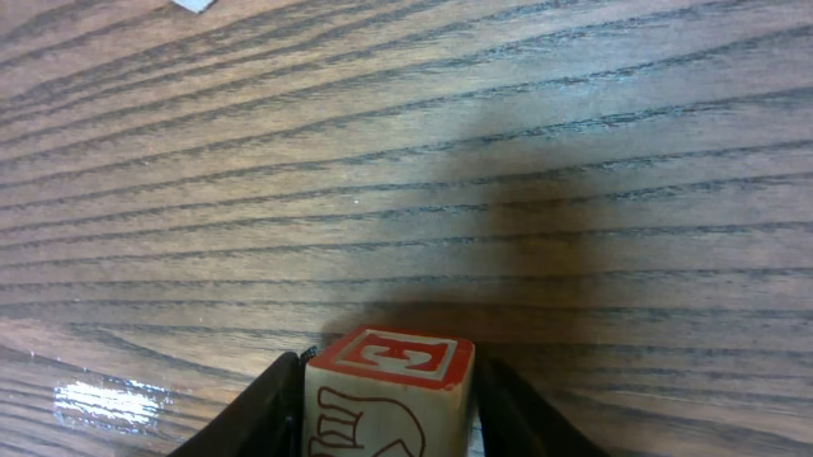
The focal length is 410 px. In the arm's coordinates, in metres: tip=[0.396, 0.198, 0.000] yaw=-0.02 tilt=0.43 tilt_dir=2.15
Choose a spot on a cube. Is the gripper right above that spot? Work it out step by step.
Cube: pixel (388, 380)
Going straight down, the gripper lands at: (401, 378)
Gap right in the picture ≈ 0.003 m
Gap up in the picture ≈ 0.008 m
Picture right, in the arm's axes = (cos(yaw), sin(yaw)) = (cos(-0.02), sin(-0.02)) = (1.000, -0.020)
Picture up, in the arm's axes = (-sin(yaw), cos(yaw)) = (0.020, 1.000)
Move = gap right × picture right + gap up × picture up = 0.003 × (1.000, -0.020) + 0.008 × (0.020, 1.000) = (0.003, 0.008) m
New position = tip + move = (0.396, 0.198) + (0.003, 0.008) = (0.399, 0.206) m
Length of the move = √(0.003² + 0.008²) = 0.009 m
Lined up (within 0.02 m)? 0.009 < 0.02, so yes
